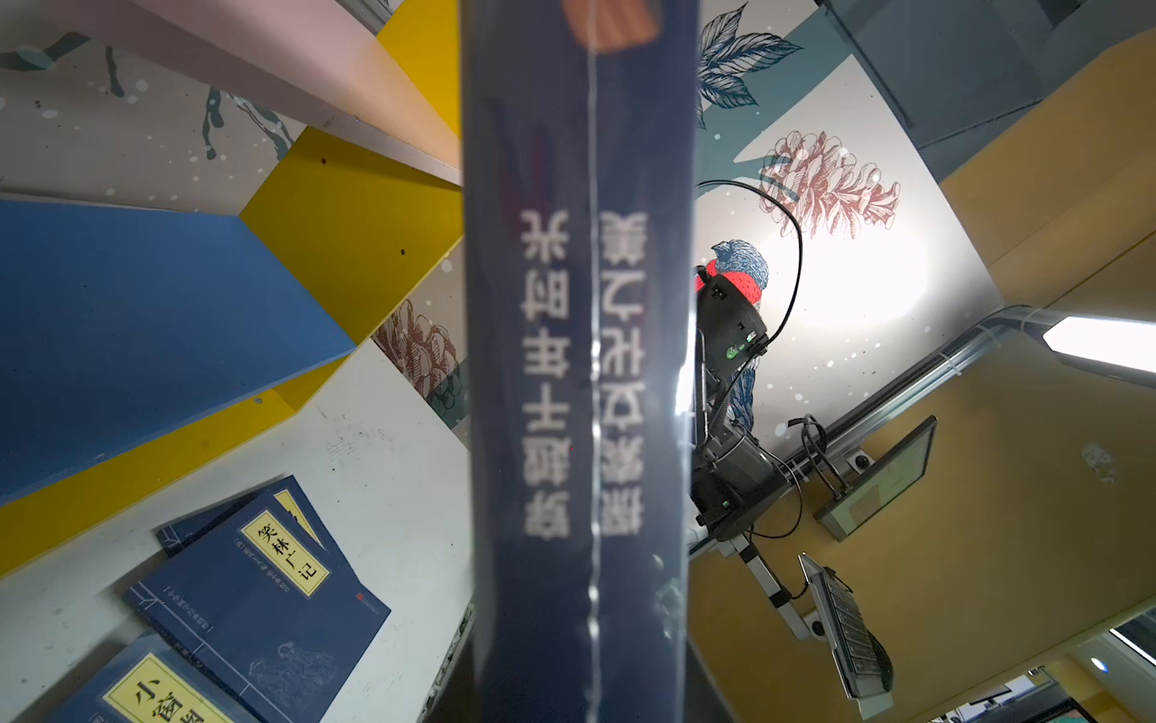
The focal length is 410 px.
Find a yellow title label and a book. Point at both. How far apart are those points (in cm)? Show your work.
Yellow title label: at (283, 495), depth ≈ 46.3 cm
Book: at (262, 606), depth ≈ 38.0 cm
Offset in the image plane ≈ 8.1 cm
Depth offset = 46.3 − 38.0 = 8.3 cm
Distance = √(offset in the image plane² + depth offset²) = √(8.1² + 8.3²) = 11.6 cm
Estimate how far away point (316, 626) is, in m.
0.402
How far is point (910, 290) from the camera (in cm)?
72.8
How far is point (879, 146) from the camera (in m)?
0.669
